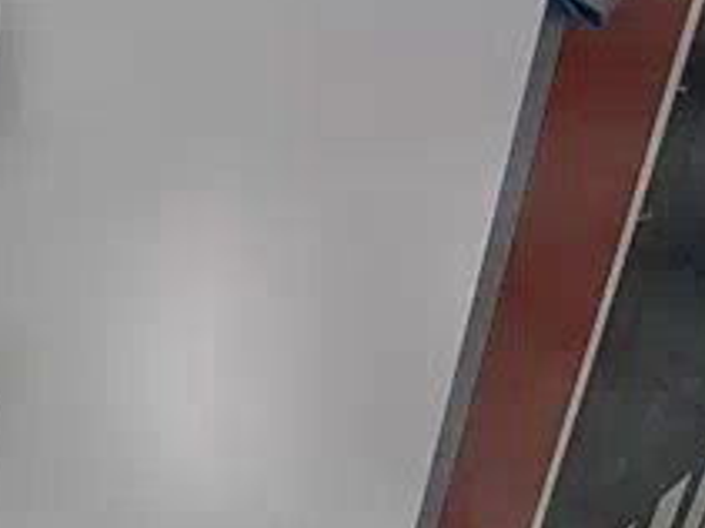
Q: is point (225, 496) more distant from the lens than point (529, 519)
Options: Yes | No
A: No
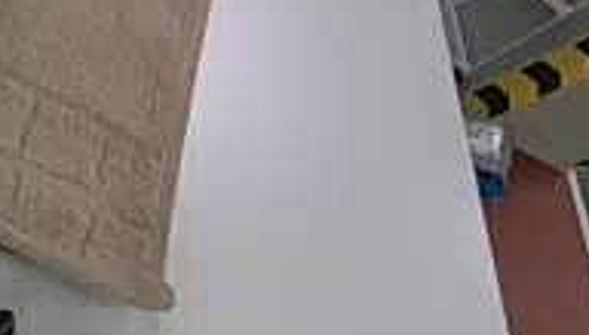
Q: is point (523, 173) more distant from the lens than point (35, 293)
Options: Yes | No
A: Yes
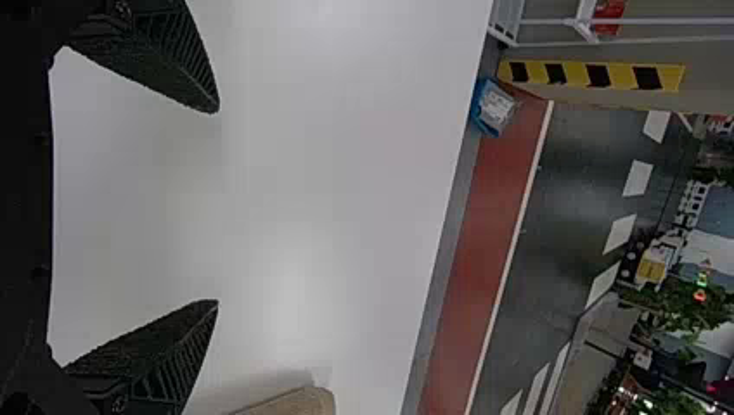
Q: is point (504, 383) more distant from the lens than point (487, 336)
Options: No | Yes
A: Yes
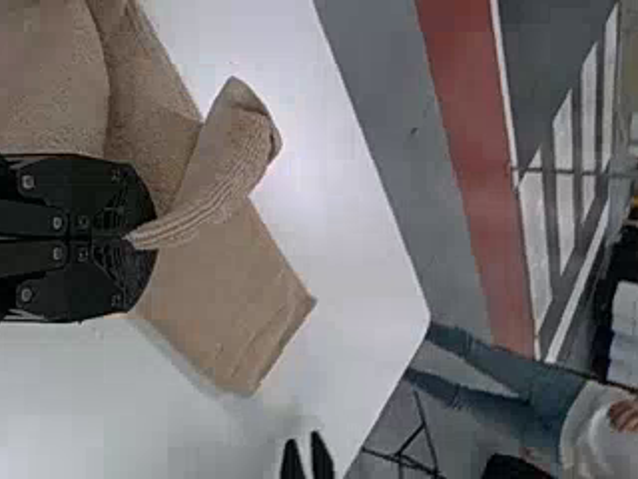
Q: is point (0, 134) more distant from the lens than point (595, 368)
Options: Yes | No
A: No
